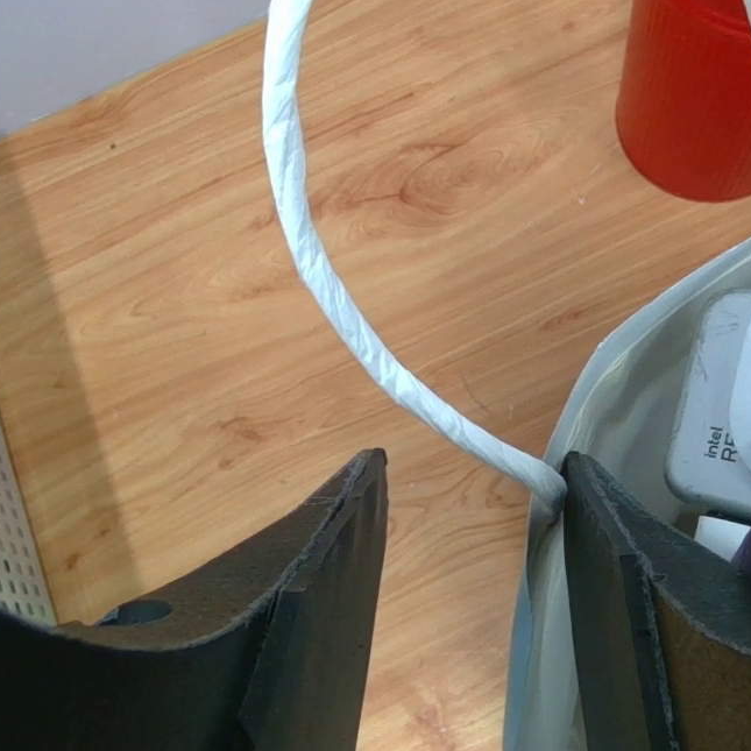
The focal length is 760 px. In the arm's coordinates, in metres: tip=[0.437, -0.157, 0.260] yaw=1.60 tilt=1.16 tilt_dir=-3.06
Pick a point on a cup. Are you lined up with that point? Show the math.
Cup: pixel (696, 129)
Where the gripper would land if lowered straight down: (525, 548)
Gap right in the picture ≈ 0.085 m
Gap up in the picture ≈ 0.190 m
Picture right, in the arm's axes = (cos(yaw), sin(yaw)) = (cos(1.60), sin(1.60)) = (-0.029, 1.000)
Picture up, in the arm's axes = (-sin(yaw), cos(yaw)) = (-1.000, -0.029)
Move = gap right × picture right + gap up × picture up = 0.085 × (-0.029, 1.000) + 0.190 × (-1.000, -0.029) = (-0.192, 0.079) m
Target = tip + move = (0.437, -0.157) + (-0.192, 0.079) = (0.245, -0.078) m
Distance to move = √((-0.192)² + 0.079²) = 0.208 m
Lined up (within 0.02 m)? 0.208 ≥ 0.02, so no
